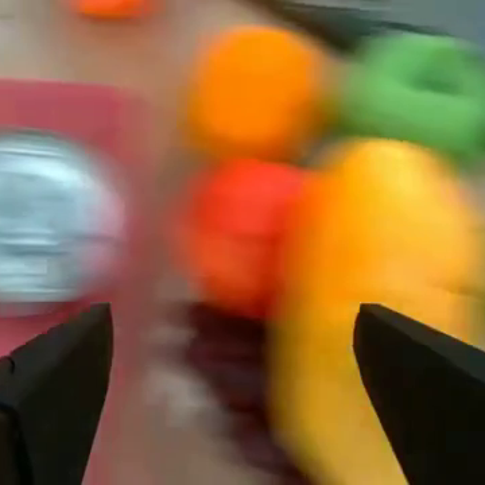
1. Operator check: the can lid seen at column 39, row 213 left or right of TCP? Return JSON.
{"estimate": "left"}
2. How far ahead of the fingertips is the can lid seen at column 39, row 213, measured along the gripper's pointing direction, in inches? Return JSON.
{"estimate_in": 3.3}
